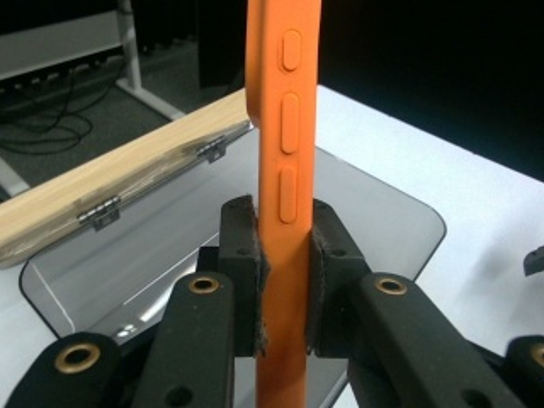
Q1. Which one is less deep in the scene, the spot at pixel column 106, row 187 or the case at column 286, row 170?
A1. the case at column 286, row 170

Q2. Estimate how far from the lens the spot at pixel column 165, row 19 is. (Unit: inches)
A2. approx. 83.9 in

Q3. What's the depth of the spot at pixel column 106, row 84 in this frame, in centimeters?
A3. approx. 188.5 cm

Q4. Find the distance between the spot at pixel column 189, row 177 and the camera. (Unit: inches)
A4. approx. 16.1 in

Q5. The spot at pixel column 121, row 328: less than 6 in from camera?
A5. no

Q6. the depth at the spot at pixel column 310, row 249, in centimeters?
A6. approx. 8.6 cm

